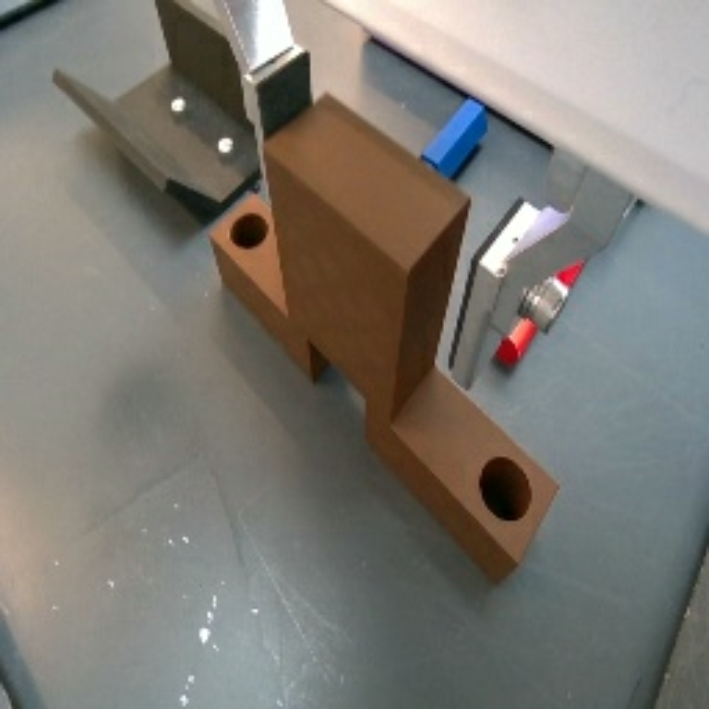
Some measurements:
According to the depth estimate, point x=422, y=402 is 0.177m from the camera.
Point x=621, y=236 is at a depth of 0.255m.
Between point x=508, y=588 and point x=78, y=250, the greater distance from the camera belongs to point x=78, y=250.
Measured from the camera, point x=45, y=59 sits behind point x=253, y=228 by 0.107m.
